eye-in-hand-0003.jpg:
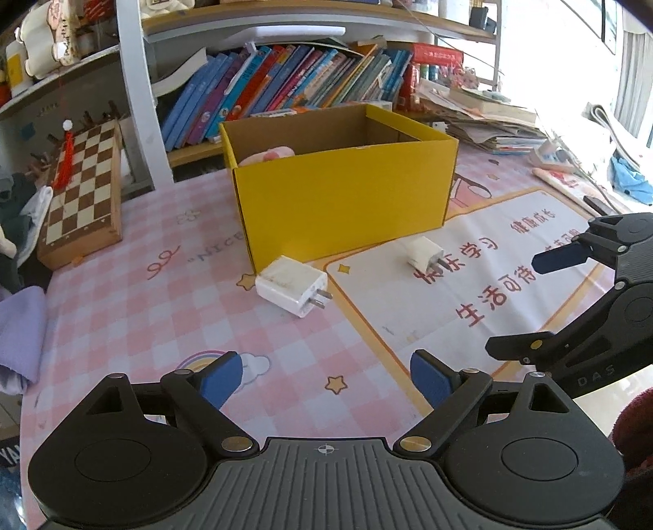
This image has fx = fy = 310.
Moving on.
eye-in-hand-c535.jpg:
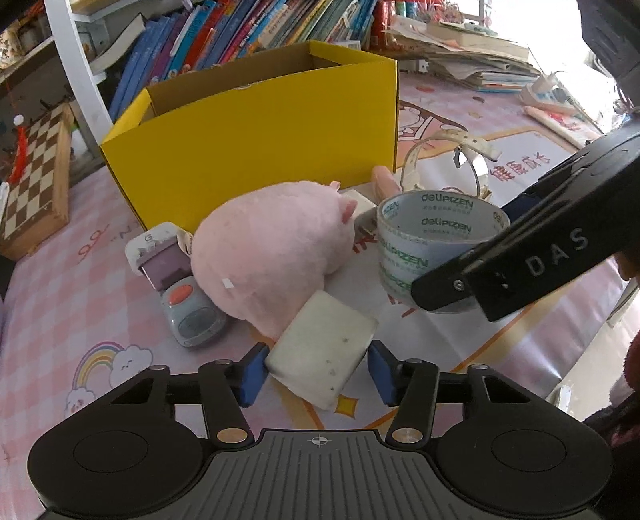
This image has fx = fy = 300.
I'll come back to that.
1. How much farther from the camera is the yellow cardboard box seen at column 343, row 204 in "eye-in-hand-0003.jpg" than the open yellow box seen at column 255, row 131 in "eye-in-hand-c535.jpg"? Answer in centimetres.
9.0 centimetres.
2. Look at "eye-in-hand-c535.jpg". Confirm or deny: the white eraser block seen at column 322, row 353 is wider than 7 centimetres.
No.
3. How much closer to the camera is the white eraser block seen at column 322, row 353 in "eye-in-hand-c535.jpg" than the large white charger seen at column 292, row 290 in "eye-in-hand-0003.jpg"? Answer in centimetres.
11.3 centimetres.
